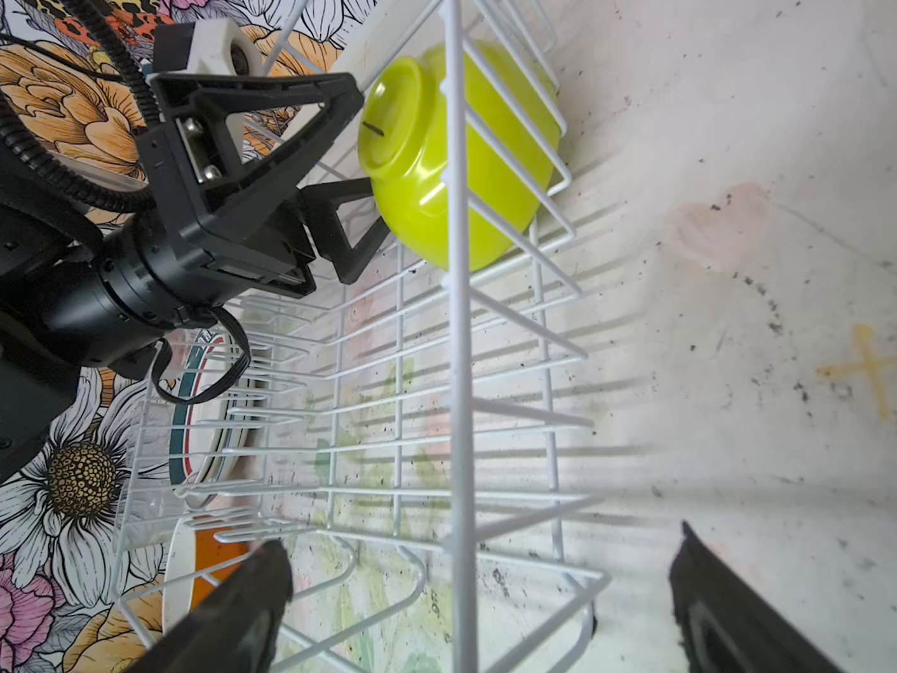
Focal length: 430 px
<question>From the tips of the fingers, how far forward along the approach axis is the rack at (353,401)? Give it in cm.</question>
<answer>22.3 centimeters</answer>
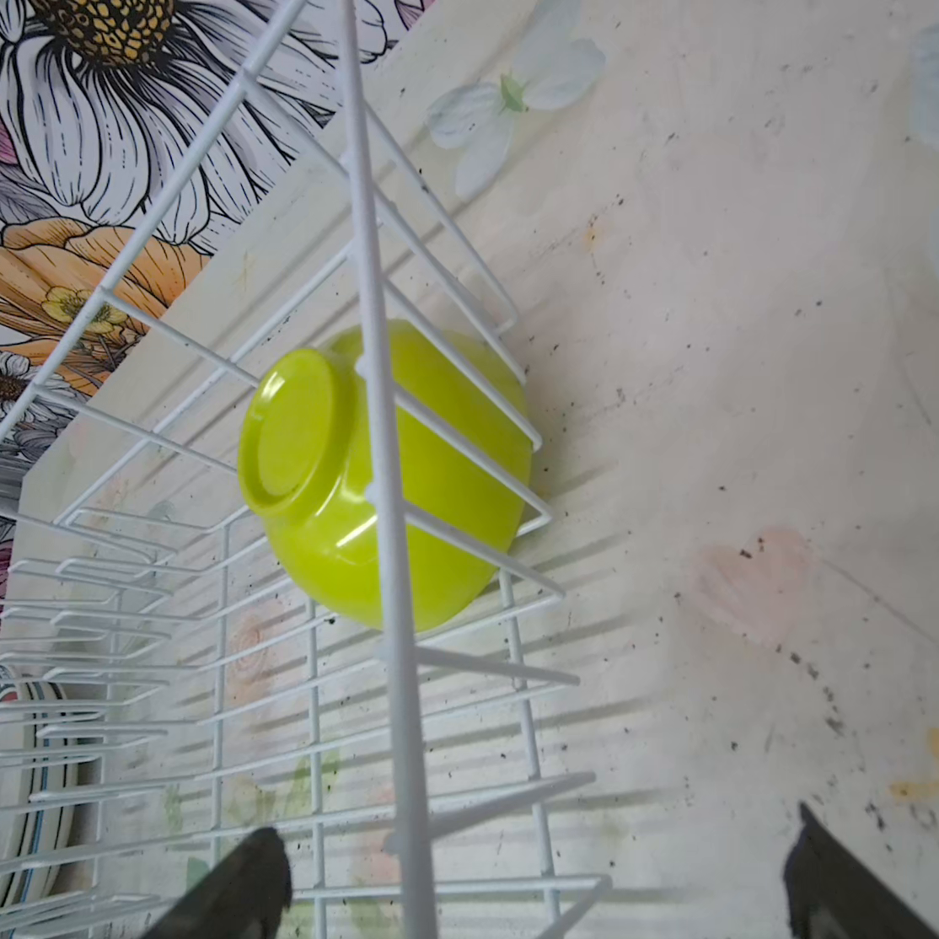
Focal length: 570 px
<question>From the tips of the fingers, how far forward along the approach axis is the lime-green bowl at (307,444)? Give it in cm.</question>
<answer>10.6 centimeters</answer>
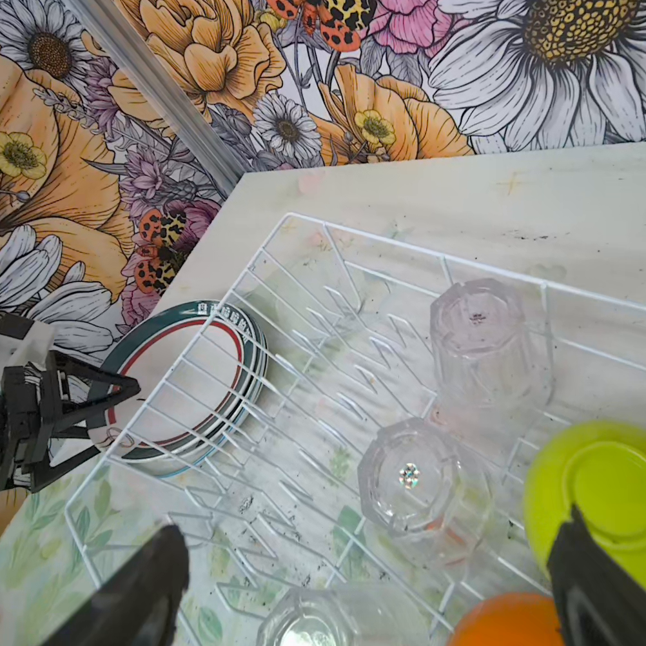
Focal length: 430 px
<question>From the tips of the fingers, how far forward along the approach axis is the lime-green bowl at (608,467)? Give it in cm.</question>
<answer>11.4 centimeters</answer>
